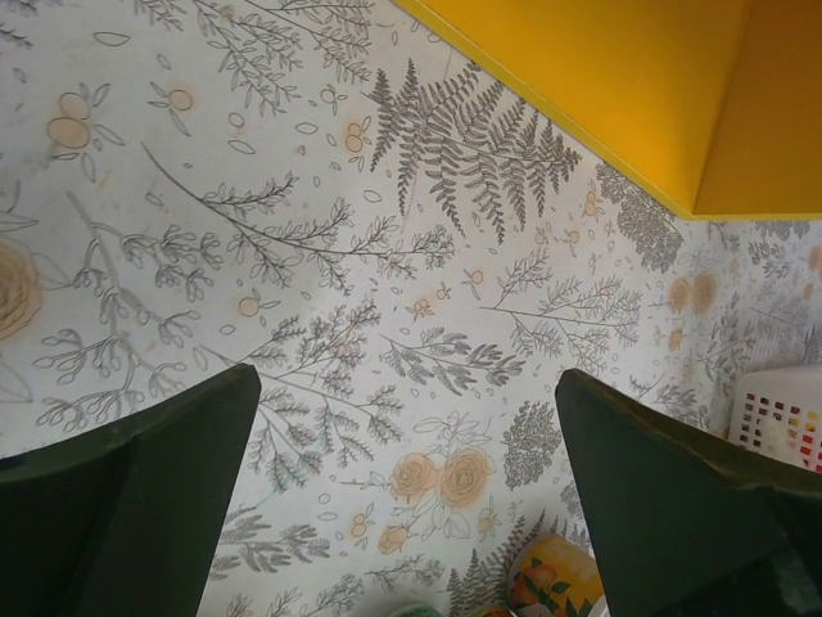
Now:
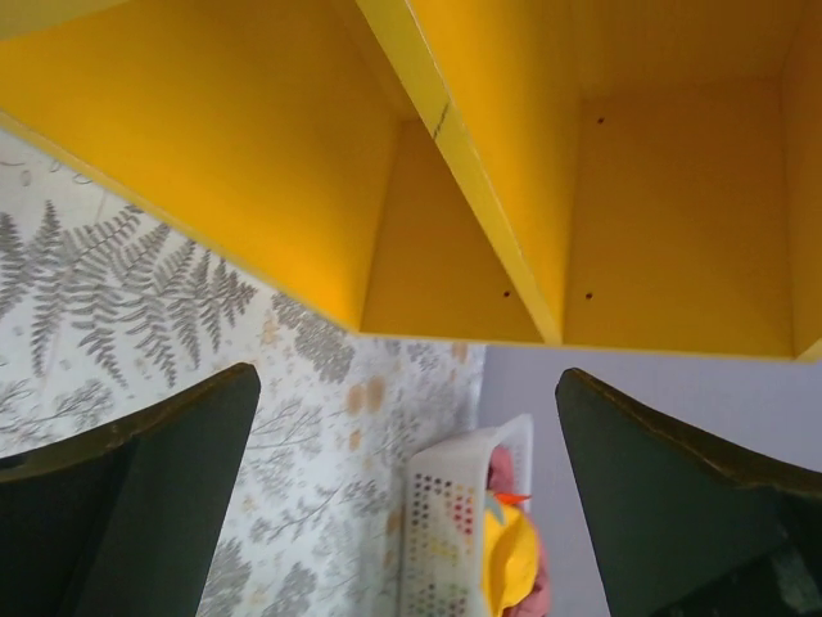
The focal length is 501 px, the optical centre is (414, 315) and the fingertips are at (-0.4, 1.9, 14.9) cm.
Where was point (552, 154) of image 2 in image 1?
out of view
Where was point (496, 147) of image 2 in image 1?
out of view
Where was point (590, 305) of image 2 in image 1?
out of view
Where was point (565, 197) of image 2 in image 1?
out of view
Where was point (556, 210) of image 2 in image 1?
out of view
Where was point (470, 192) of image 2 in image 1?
out of view
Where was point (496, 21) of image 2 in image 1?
out of view
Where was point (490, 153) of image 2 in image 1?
out of view
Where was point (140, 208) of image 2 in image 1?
[479, 66]
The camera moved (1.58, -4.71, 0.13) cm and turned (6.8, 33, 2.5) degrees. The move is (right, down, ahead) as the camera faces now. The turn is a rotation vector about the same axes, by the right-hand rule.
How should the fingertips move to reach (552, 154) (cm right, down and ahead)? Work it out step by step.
Same point in image 1: out of view, so can't triangulate
Depth by eye ≈ 30.8 cm
Right of the camera = (x - centre x) × depth / focal length = (552 - 414) × 30.8 / 501 = 8.5 cm
Down from the camera = (y - centre y) × depth / focal length = (154 - 315) × 30.8 / 501 = -9.9 cm
From the fingertips = (right, down, depth) - fingertips = (8.5, -9.9, 30.8) - (-0.4, 1.9, 14.9) = (8.9, -11.8, 15.9) cm
If I closed now, would that point be between the fingertips? no
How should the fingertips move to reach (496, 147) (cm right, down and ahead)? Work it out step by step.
Same point in image 1: out of view, so can't triangulate
Depth by eye ≈ 19.1 cm
Right of the camera = (x - centre x) × depth / focal length = (496 - 414) × 19.1 / 501 = 3.1 cm
Down from the camera = (y - centre y) × depth / focal length = (147 - 315) × 19.1 / 501 = -6.4 cm
From the fingertips = (right, down, depth) - fingertips = (3.1, -6.4, 19.1) - (-0.4, 1.9, 14.9) = (3.5, -8.3, 4.2) cm
If I closed now, would that point be between the fingertips? no
